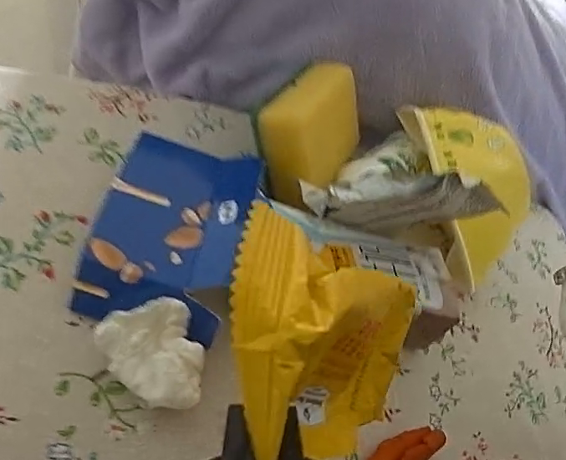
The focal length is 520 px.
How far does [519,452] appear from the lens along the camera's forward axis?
0.890 feet

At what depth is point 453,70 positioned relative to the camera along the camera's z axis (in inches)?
13.66

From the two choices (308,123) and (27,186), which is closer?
(27,186)

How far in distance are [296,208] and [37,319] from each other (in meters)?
0.143

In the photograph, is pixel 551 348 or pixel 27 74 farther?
pixel 551 348

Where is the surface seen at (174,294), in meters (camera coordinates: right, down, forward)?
(-0.044, 0.026, 0.205)

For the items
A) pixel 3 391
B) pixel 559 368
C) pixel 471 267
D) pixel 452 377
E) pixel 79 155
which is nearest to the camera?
pixel 3 391

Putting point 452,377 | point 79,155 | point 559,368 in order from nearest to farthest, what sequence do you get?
point 79,155, point 452,377, point 559,368

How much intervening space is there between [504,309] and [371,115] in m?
0.168

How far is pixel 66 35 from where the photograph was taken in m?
0.829

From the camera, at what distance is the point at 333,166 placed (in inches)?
11.77

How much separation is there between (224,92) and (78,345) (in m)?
0.196

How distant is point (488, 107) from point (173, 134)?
0.239 m

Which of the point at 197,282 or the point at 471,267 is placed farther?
the point at 471,267

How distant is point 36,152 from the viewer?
0.240 meters

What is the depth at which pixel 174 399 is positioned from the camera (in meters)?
0.186

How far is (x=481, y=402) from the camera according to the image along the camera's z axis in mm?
281

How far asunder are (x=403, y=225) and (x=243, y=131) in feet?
0.397

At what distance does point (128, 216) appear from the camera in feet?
0.719

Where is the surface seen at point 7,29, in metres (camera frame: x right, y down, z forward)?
(-0.480, -0.373, 0.778)

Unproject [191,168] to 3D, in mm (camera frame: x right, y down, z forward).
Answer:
(-45, -31, 253)

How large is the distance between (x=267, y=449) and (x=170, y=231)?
0.147m

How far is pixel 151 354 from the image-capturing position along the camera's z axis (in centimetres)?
18.8
